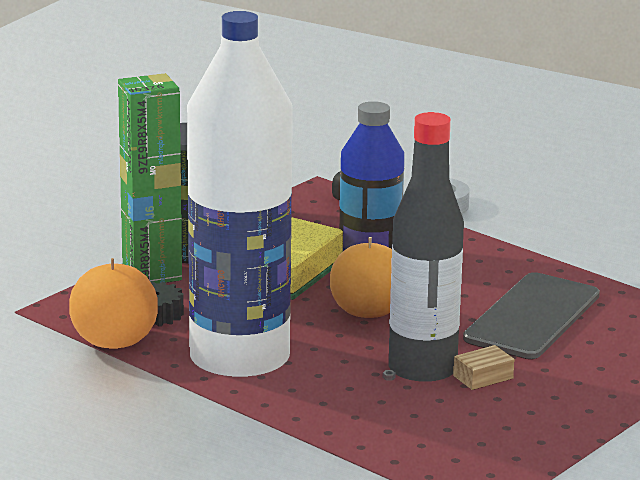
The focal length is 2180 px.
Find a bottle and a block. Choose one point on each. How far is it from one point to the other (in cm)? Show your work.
Bottle: pixel (239, 208), depth ~ 181.5 cm
Block: pixel (483, 367), depth ~ 186.1 cm
Gap across the image ~ 24.6 cm
Depth gap = 186.1 - 181.5 = 4.6 cm
Distance = sqrt(gap across the image**2 + depth gap**2) = sqrt(24.6**2 + 4.6**2) = 25.0 cm
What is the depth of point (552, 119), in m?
2.442
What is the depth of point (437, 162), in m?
1.810
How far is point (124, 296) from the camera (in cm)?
188.6
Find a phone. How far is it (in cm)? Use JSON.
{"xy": [531, 315], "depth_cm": 197.8}
